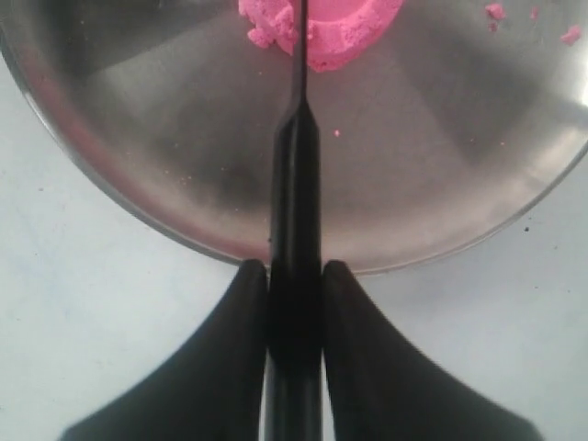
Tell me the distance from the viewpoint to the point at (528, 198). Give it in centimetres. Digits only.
19.7
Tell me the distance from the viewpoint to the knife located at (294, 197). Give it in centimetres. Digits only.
11.7
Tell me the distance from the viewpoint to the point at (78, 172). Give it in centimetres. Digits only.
19.3
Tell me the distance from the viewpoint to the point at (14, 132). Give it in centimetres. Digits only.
18.9
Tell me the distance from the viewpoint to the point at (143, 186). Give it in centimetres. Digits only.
17.6
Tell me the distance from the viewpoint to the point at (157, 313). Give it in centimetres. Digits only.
19.9
